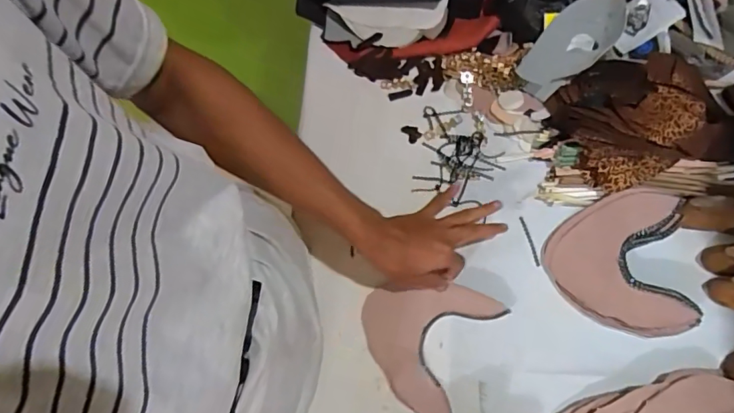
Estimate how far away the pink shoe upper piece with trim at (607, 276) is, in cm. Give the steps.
Edges: (546, 240), (699, 323)
Actual span ~ 22.0 cm
Span in pixels = sqrt((699 - 546)**2 + (323 - 240)**2) = 174 px
Focal length ~ 490 px
Depth = focal length * actual span / span in pixels = 490 * 22.0 / 174 = 62.0 cm
